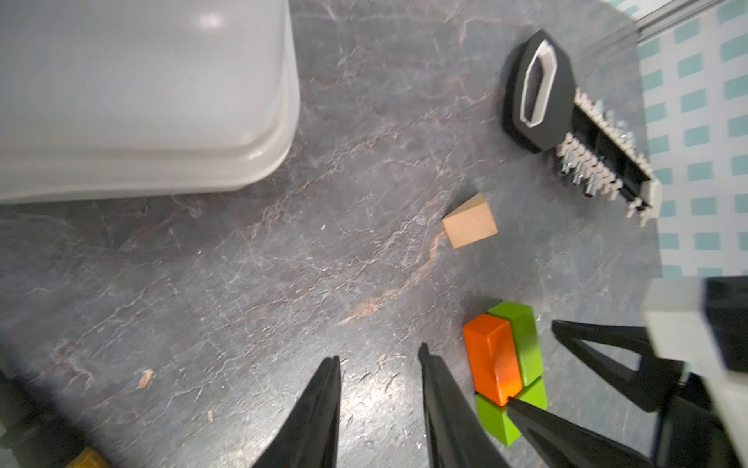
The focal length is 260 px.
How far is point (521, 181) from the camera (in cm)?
29.2
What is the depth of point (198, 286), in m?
0.150
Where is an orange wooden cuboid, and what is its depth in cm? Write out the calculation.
Pixel: (489, 340)
Edges: (470, 364), (516, 355)
Size in the image = sqrt((516 - 470)^2 + (364 - 355)^2) = 47 px
Physical size ≈ 4.0 cm
Depth = focal length * physical size / size in the image = 260 * 4.0 / 47 = 22.1 cm
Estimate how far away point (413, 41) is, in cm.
23.1
